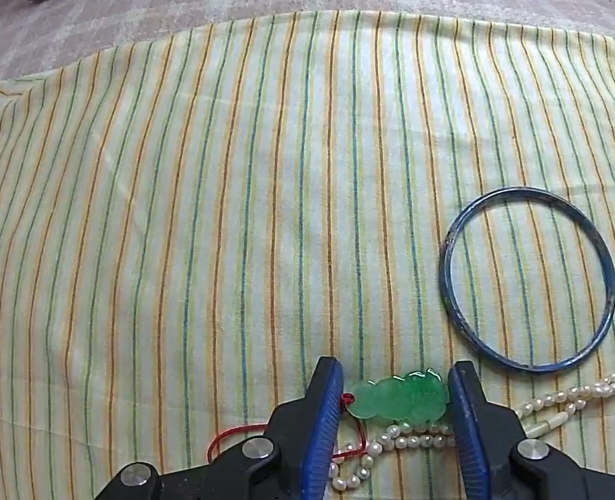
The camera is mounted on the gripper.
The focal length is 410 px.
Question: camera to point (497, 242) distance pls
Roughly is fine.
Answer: roughly 0.13 m

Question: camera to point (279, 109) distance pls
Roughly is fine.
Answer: roughly 0.15 m

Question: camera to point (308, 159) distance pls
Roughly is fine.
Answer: roughly 0.14 m

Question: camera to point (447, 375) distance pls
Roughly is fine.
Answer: roughly 0.11 m

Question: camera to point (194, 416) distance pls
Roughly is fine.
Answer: roughly 0.11 m

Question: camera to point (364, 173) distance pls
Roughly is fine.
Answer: roughly 0.14 m

